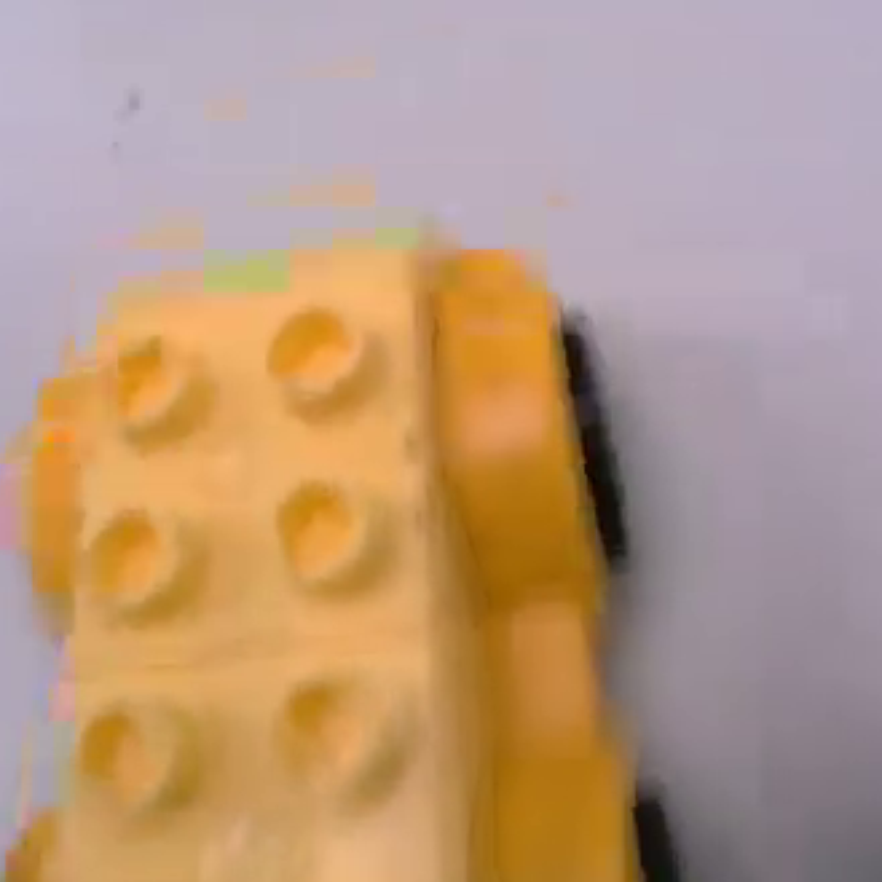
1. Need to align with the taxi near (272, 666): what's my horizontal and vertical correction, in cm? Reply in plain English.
Needs 1.2 centimetres to the left and 2.2 centimetres up to point at the taxi near (272, 666).
